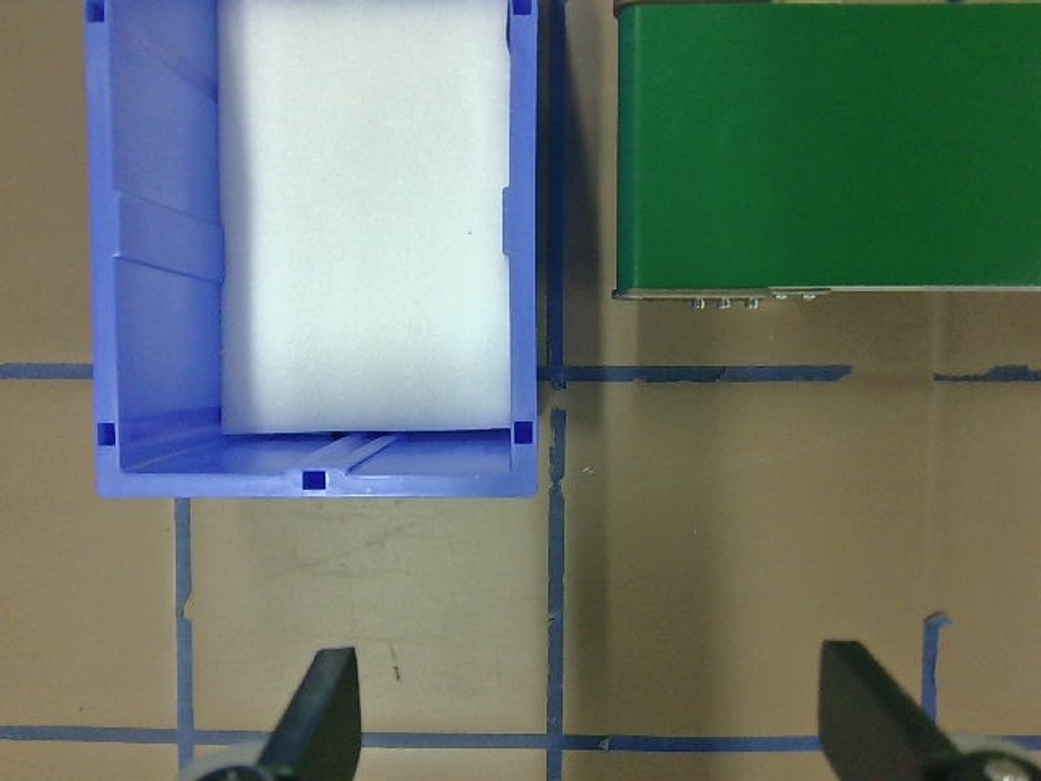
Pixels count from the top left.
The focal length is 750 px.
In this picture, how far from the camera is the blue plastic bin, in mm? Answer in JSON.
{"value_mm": 374}

